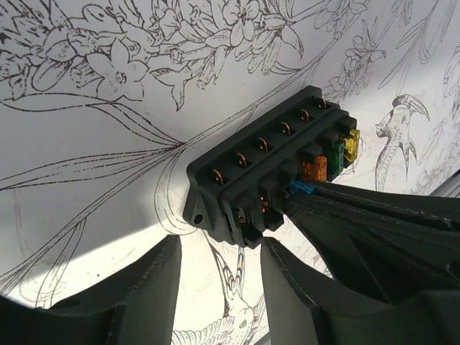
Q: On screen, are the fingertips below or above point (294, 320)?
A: above
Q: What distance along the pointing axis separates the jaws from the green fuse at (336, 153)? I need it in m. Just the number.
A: 0.052
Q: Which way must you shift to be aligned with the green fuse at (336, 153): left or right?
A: right
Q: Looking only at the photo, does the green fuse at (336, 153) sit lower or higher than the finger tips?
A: higher
